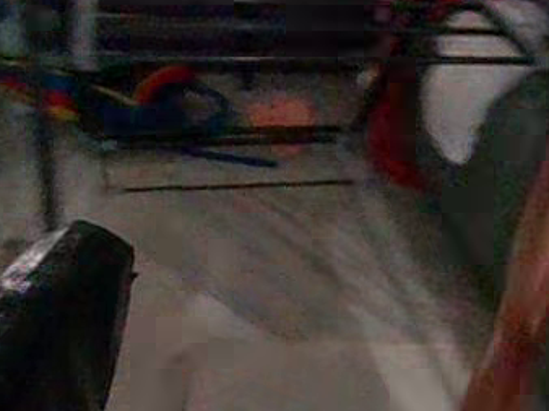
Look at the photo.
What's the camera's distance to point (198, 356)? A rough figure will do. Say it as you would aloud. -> thirty-eight inches
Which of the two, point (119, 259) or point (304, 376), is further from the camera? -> point (304, 376)
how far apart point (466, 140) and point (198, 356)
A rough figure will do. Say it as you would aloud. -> twenty inches
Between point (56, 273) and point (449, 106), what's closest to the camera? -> point (56, 273)
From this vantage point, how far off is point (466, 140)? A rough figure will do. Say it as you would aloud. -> thirty-nine inches
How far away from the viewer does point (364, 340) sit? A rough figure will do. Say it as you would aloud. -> forty inches
